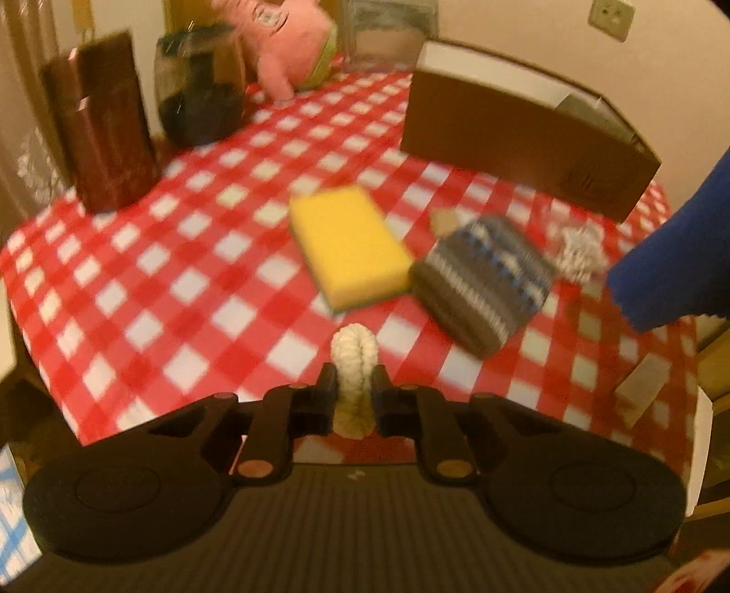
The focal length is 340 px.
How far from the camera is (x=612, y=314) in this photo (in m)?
0.275

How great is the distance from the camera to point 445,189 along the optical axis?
0.360m

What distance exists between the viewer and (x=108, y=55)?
0.644 ft

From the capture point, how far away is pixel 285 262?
28.0cm

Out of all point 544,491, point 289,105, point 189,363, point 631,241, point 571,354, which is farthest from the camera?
point 289,105

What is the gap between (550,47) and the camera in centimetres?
46.6

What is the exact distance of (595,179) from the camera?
1.093 feet

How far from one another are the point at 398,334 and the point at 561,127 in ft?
0.983

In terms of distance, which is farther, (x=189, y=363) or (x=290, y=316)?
(x=290, y=316)

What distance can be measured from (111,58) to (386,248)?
0.323 meters

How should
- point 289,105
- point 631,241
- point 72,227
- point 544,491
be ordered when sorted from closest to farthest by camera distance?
1. point 544,491
2. point 72,227
3. point 631,241
4. point 289,105

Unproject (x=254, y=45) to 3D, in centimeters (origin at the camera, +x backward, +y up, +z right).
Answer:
(-40.1, 37.0, -15.2)

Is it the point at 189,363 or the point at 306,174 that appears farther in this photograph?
the point at 306,174

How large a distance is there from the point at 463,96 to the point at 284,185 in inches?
8.58

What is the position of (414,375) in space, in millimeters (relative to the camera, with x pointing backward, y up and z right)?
(-228, -59, 41)

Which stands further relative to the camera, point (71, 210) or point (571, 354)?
point (71, 210)

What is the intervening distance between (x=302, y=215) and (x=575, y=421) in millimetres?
275

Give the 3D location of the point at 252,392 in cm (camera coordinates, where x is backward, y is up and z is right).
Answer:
(-21.0, -6.7, -6.7)

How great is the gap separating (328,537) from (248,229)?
29.0 centimetres

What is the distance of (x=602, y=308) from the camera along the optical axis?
279 mm

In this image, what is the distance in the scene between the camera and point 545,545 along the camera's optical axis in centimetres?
3.6

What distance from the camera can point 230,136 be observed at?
1.313ft

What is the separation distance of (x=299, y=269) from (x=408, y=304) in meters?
0.092
